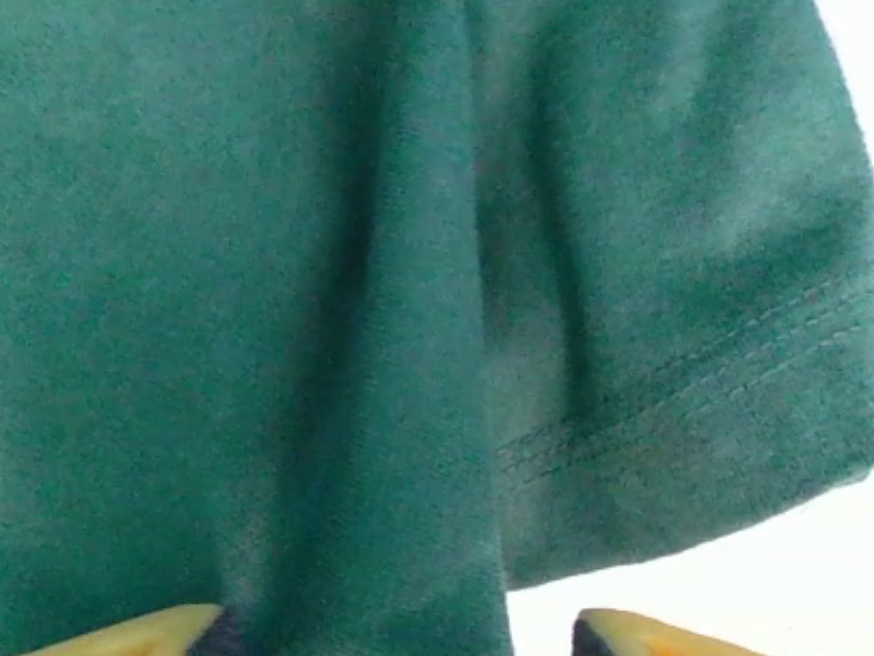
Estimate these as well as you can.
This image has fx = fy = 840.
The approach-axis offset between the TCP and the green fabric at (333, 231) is 33 mm.
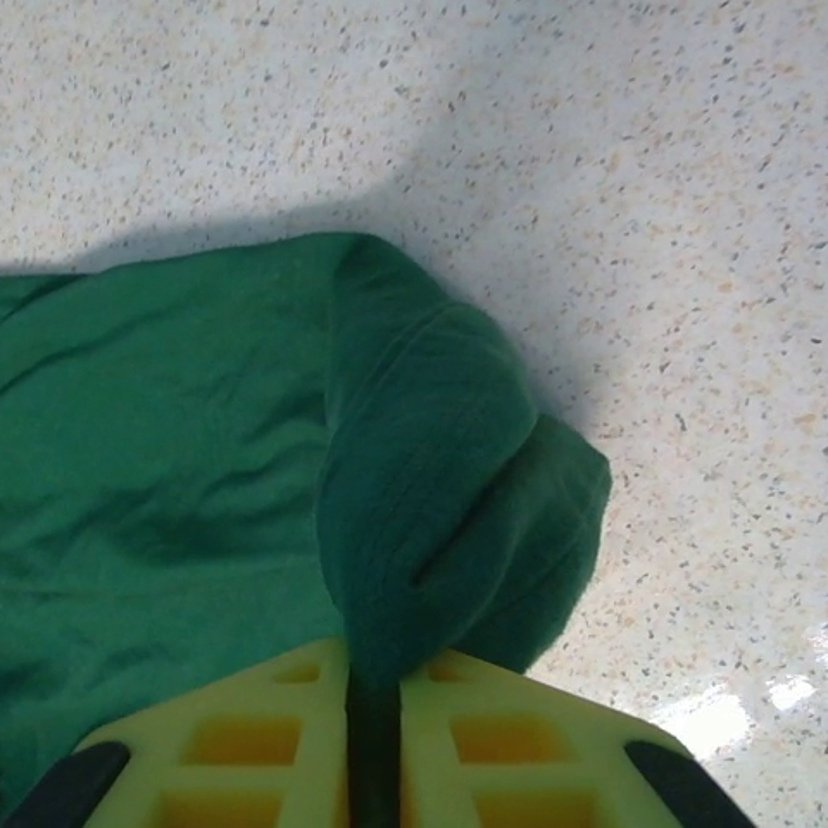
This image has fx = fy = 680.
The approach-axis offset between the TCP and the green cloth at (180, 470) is 234 mm.
